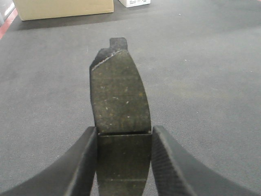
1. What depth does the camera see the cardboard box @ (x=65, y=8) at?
98.4 cm
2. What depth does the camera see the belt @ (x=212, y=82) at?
54.4 cm
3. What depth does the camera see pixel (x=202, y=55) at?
65.8 cm
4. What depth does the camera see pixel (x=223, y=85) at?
53.2 cm
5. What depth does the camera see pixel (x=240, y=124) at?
42.8 cm
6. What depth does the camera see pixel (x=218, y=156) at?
37.3 cm
